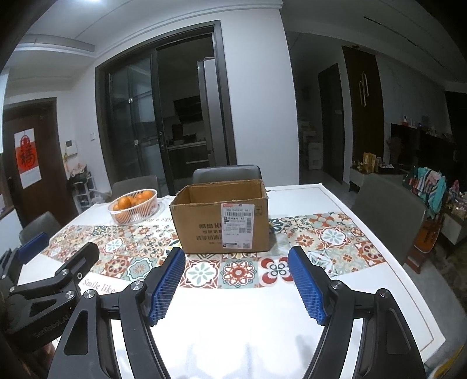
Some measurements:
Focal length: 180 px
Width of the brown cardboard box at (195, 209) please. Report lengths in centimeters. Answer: 22.4 centimeters
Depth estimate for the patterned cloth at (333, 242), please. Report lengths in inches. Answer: 16.9 inches
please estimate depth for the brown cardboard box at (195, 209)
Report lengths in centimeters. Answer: 40.0 centimeters
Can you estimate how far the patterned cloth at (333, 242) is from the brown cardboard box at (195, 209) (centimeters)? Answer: 36.8 centimeters
